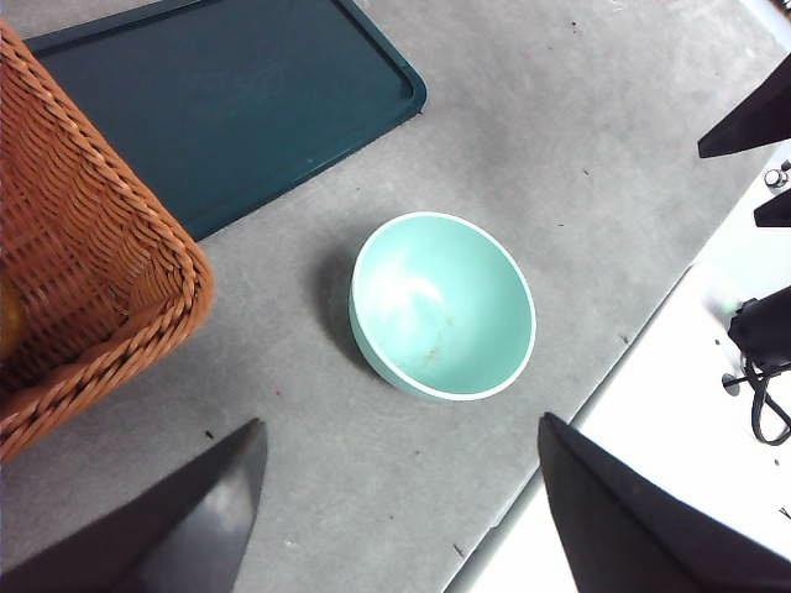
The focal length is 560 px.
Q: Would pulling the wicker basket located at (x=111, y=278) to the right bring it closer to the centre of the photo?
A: Yes.
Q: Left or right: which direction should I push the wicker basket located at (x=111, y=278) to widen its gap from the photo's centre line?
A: Left.
